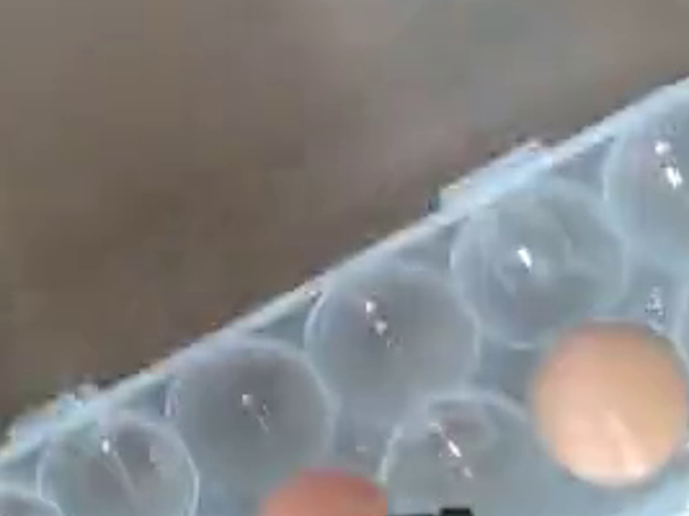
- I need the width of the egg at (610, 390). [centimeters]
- 4.2 cm.
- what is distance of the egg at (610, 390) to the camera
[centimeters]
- 27.2 cm.
